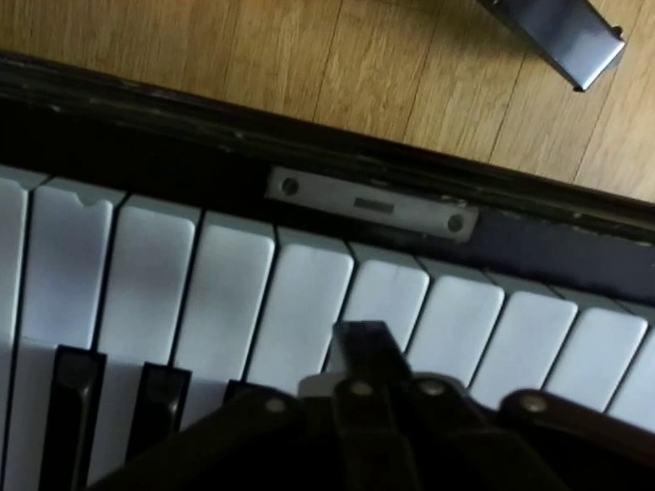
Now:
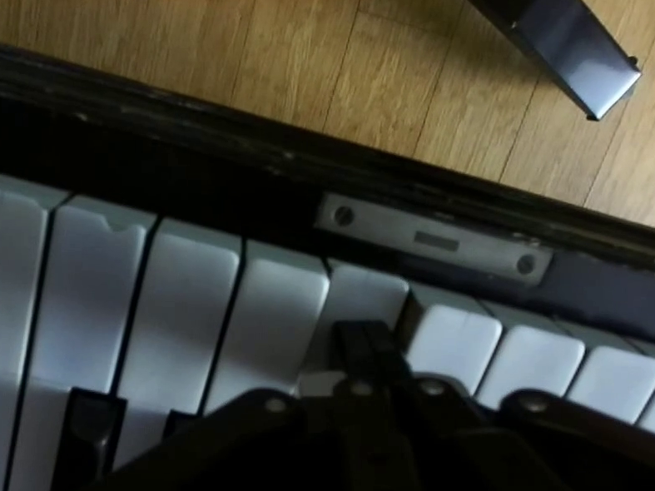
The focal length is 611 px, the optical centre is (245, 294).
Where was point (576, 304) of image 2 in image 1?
[503, 257]
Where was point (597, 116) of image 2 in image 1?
[583, 88]
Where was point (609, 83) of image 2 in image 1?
[595, 54]
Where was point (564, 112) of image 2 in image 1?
[553, 85]
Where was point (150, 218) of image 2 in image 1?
[119, 195]
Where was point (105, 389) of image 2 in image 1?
[86, 346]
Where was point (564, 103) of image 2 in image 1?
[552, 76]
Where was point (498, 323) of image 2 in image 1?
[425, 274]
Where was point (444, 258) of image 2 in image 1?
[382, 220]
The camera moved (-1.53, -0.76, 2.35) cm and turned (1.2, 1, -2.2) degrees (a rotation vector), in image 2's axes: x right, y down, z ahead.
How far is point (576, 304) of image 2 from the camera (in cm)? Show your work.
Match in image 1: (503, 257)
Lens distortion: small
Corrected for the turn = (503, 257) rotated by (-1.2, -1, 2.2) degrees = (491, 280)
Parallax in x = 491 - 576 = -85 px
Pixels from centre = 491 - 245 = 246 px
Depth = (focal length * move right - pixels from centre * move ahead) / parallax = (611 * (-1.53) - 246 * 2.35) / (-85) = (-934.83 - 578.1) / (-85) = -1512.93 / (-85) = 17.8 cm
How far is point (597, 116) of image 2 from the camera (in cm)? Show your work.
Match in image 1: (583, 88)
Lens distortion: small
Corrected for the turn = (583, 88) rotated by (-1.2, -1, 2.2) degrees = (574, 117)
Parallax in x = 574 - 597 = -23 px
Pixels from centre = 574 - 245 = 329 px
Depth = (focal length * move right - pixels from centre * move ahead) / parallax = (611 * (-1.53) - 329 * 2.35) / (-23) = (-934.83 - 773.15) / (-23) = -1707.98 / (-23) = 74.3 cm
